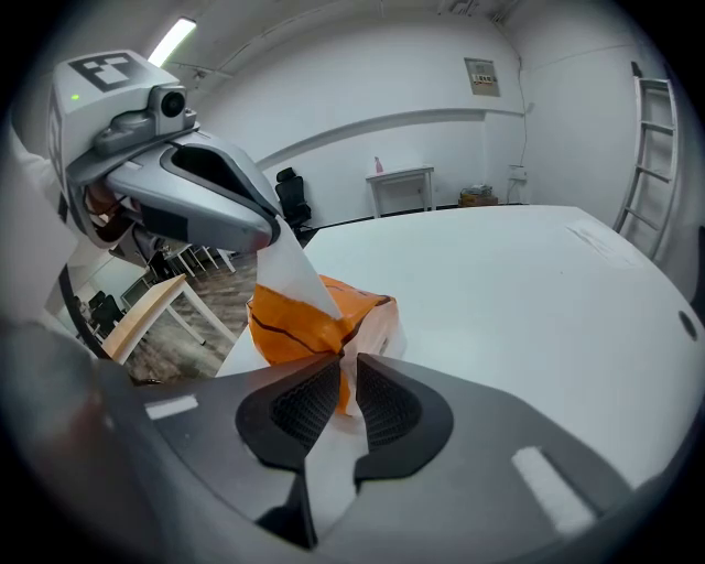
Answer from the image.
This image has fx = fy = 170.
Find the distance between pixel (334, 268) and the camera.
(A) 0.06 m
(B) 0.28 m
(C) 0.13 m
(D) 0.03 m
(B)
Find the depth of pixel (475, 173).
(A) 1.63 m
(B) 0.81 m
(A)
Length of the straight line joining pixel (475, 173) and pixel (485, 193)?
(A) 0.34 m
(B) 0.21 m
(A)
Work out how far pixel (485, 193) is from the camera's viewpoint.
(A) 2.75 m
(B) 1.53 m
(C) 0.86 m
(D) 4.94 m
(B)
